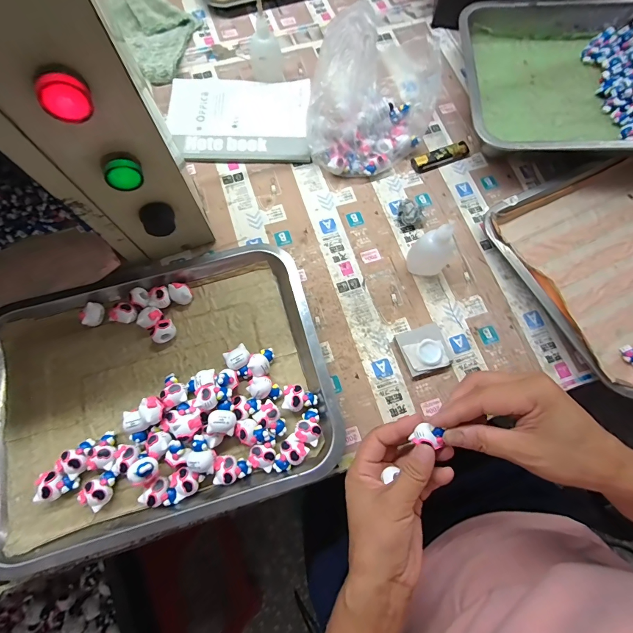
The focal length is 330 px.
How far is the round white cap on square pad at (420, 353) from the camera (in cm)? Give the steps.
Opposite edges: (415, 328), (434, 371)
Real span ≈ 5.1 cm
Span in pixels = √((434 - 415)² + (371 - 328)²) = 47 px
Depth = focal length · real span / span in pixels = 330 · 5.1 / 47 = 35.8 cm
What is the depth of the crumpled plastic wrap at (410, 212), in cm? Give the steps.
Opposite edges: (409, 199), (409, 227)
Real span ≈ 3.6 cm
Span in pixels = 227 - 199 = 28 px
Depth = focal length · real span / span in pixels = 330 · 3.6 / 28 = 42.4 cm
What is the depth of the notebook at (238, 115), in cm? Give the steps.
Opposite edges: (165, 120), (306, 122)
Real span ≈ 19.8 cm
Span in pixels = √((306 - 165)² + (122 - 120)²) = 141 px
Depth = focal length · real span / span in pixels = 330 · 19.8 / 141 = 46.3 cm
